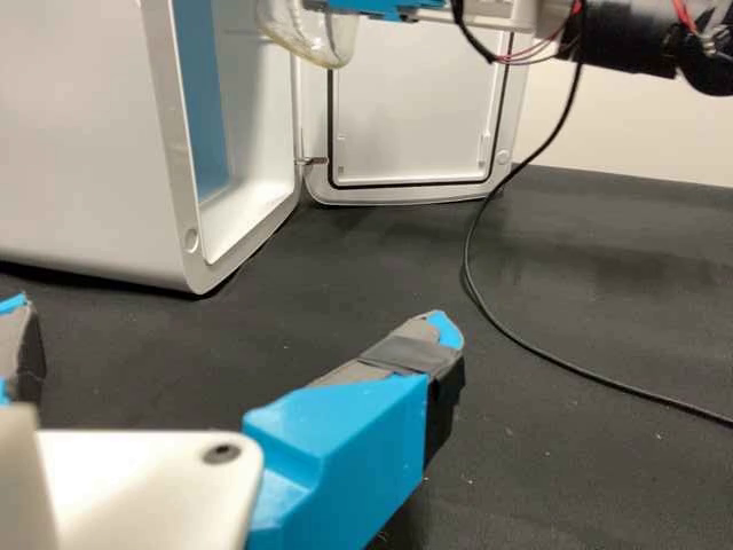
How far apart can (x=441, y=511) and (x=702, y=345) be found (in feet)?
0.852

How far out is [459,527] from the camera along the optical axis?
242mm

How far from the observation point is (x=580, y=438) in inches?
11.65

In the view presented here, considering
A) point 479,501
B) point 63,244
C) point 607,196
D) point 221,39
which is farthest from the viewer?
point 607,196

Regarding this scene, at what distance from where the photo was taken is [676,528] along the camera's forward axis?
0.246 meters

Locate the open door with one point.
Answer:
(412, 115)

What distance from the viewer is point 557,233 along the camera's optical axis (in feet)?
1.866

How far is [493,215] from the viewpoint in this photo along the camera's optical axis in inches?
24.05

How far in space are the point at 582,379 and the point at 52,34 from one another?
404 mm

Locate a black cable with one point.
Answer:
[513, 337]

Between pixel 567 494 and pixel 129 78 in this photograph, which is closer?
pixel 567 494

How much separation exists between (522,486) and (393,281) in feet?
0.743

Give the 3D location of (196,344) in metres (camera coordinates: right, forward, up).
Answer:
(-0.118, 0.363, -0.048)

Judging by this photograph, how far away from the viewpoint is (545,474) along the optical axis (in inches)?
10.68

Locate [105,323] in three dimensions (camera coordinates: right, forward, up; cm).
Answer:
(-19.0, 38.1, -3.5)

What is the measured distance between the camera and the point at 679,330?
40.2 centimetres

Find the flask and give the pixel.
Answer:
(310, 34)

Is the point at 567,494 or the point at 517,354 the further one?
the point at 517,354

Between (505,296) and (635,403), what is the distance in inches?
5.49

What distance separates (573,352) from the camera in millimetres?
371
